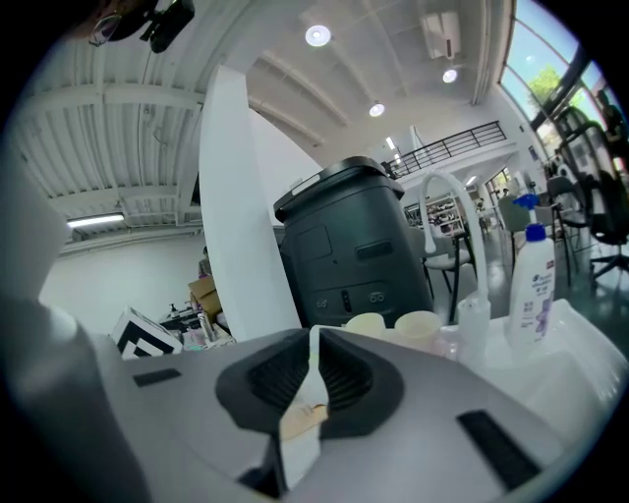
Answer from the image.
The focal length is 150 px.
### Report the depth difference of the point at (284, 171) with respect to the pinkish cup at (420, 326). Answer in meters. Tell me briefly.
Around 1.798 m deeper.

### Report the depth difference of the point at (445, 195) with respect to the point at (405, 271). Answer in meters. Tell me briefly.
Around 3.341 m deeper.

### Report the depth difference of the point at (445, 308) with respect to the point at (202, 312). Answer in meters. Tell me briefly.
Around 0.409 m deeper.

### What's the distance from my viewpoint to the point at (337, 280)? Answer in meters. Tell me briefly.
0.547 m, roughly.

